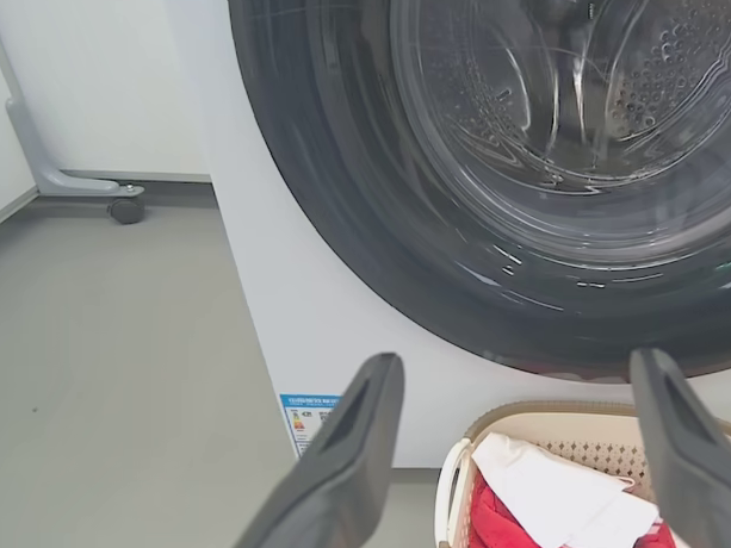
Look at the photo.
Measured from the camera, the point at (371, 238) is 443 mm away.
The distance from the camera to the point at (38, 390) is 871 mm.
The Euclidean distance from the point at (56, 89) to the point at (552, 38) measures 1078 mm.
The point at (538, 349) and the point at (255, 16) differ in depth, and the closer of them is the point at (255, 16).
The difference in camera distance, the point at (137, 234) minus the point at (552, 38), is 838 mm.
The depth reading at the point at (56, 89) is 1213 mm.
